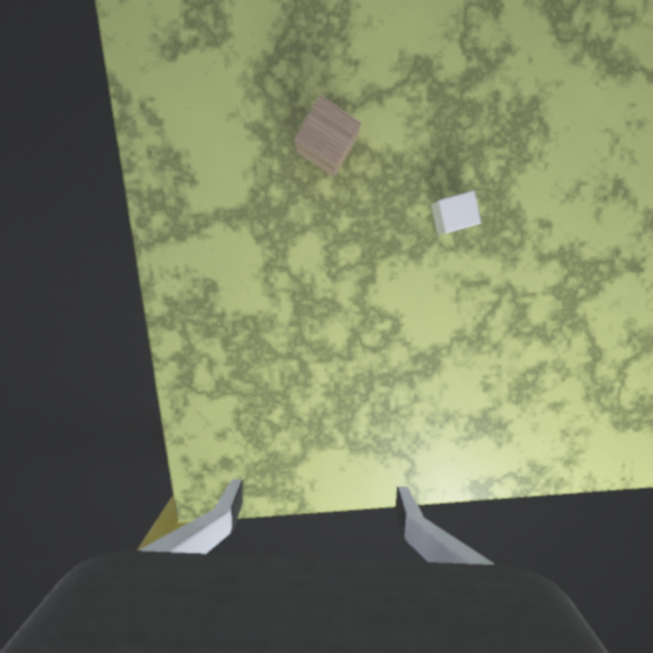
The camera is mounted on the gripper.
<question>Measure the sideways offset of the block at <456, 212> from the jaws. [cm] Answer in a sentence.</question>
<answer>Compared with the fingertips, the block at <456, 212> sits off to the side by 11.5 centimetres to the right.</answer>
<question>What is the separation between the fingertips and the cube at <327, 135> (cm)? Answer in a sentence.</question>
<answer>The distance from the fingertips to the cube at <327, 135> is 27.1 centimetres.</answer>
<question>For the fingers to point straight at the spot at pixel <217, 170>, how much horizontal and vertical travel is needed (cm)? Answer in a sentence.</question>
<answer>For the TCP to aim directly at the spot at pixel <217, 170>, the required in-plane correction is 9.9 centimetres to the left and 17.8 centimetres up.</answer>
